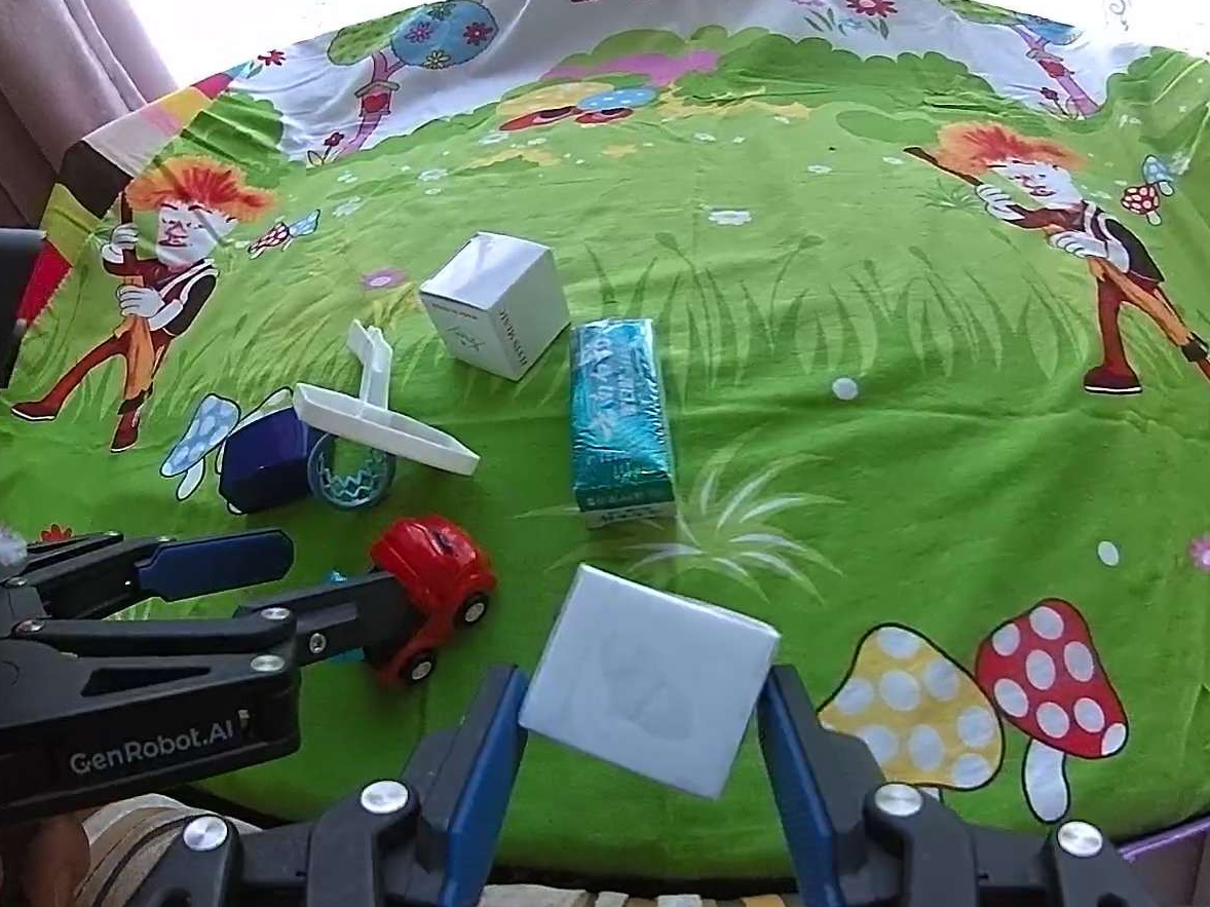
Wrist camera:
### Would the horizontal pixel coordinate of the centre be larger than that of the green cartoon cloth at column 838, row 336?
No

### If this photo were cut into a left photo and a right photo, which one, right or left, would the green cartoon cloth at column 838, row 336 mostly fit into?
Right

